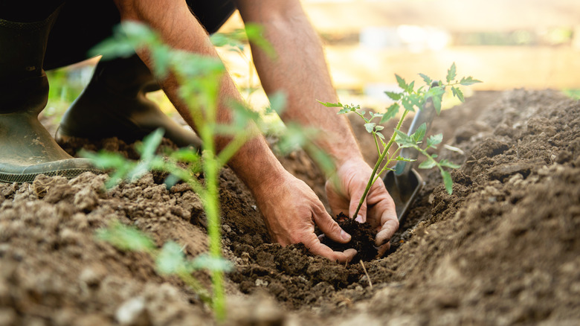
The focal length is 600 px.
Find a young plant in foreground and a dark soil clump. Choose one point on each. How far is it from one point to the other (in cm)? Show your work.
Young plant in foreground: pixel (207, 127), depth ≈ 54.2 cm
Dark soil clump: pixel (356, 240), depth ≈ 81.1 cm
Difference in the image plane ≈ 21.3 cm
Depth difference = 81.1 - 54.2 = 26.9 cm
Distance = sqrt(difference in the image plane^2 + depth difference^2) = sqrt(21.3^2 + 26.9^2) = 34.3 cm
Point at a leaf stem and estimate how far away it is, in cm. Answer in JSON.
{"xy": [378, 164], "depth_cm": 77.1}
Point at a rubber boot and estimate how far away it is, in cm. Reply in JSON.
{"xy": [121, 107], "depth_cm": 107.7}
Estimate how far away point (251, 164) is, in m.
0.809
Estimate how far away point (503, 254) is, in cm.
56.9
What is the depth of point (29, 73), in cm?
90.5
